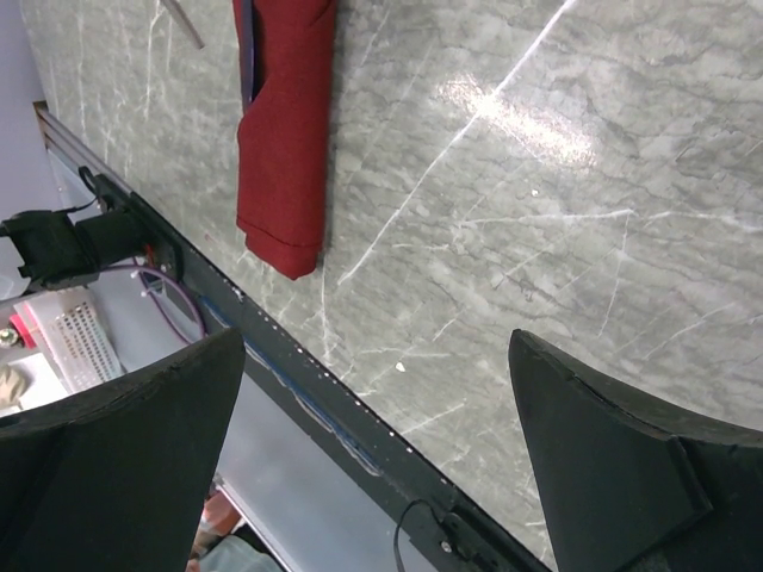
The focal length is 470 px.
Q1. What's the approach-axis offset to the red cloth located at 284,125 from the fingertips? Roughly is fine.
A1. Around 19 cm to go.

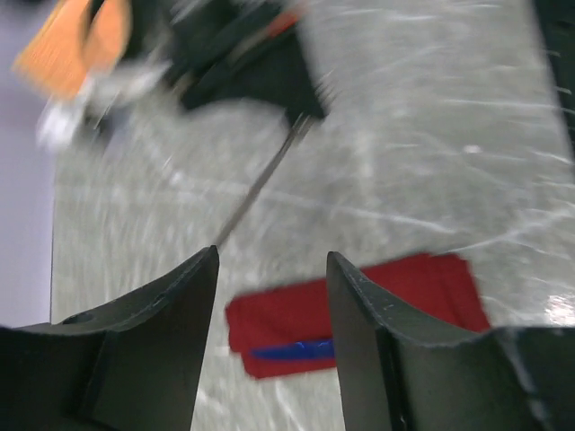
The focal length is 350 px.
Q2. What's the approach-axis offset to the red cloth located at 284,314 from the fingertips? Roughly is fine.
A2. Around 8 cm to go.

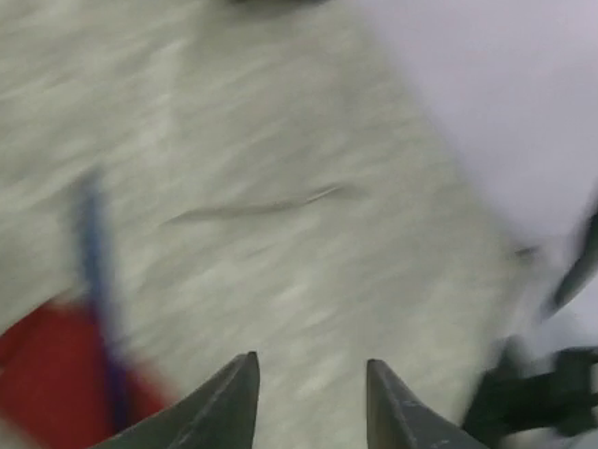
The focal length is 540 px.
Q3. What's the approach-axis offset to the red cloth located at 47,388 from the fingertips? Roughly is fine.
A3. Around 8 cm to go.

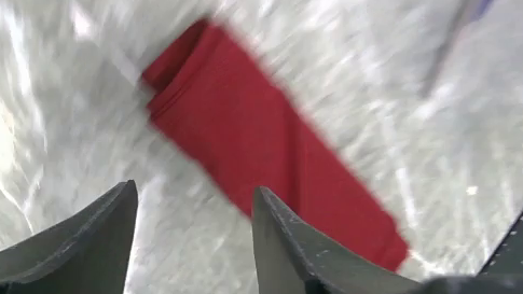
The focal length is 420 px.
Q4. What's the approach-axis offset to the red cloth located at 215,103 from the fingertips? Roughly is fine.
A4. Around 12 cm to go.

